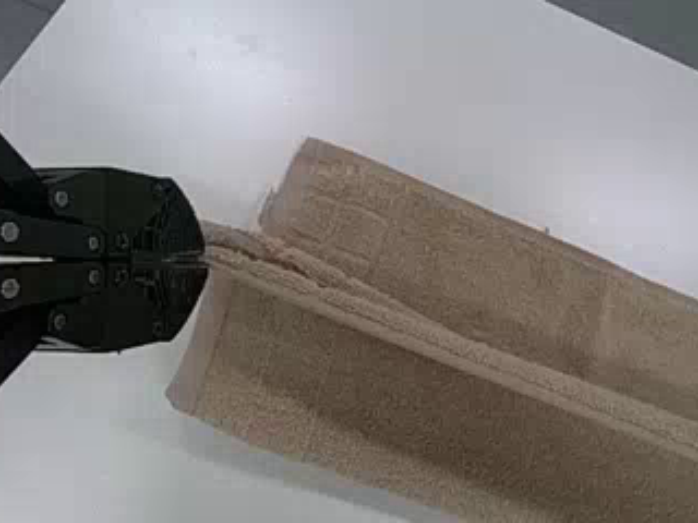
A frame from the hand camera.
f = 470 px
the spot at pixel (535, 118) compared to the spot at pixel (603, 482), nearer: spot at pixel (603, 482)
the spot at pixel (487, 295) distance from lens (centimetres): 29.3
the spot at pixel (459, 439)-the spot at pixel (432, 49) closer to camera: spot at pixel (459, 439)
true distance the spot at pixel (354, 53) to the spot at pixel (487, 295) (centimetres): 19.1
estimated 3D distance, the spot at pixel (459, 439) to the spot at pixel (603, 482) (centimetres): 9.2
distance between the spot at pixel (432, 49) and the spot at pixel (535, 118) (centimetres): 9.1
